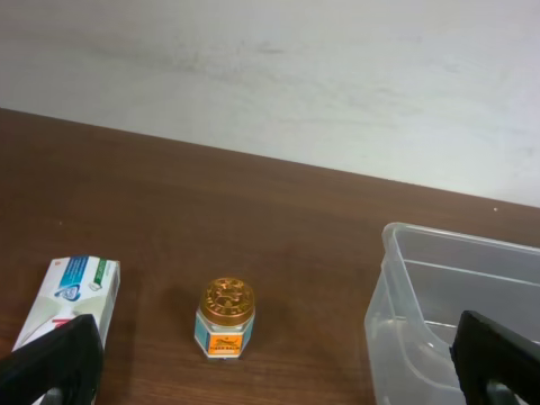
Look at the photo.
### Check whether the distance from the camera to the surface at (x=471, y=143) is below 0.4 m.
No

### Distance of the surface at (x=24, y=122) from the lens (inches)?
Approx. 23.2 in

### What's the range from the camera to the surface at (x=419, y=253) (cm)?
Approx. 30.0 cm

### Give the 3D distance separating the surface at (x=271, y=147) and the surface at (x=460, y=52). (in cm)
Approx. 32.0 cm

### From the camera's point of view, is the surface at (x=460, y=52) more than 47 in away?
No

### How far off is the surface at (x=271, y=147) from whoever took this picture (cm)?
Approx. 61.9 cm

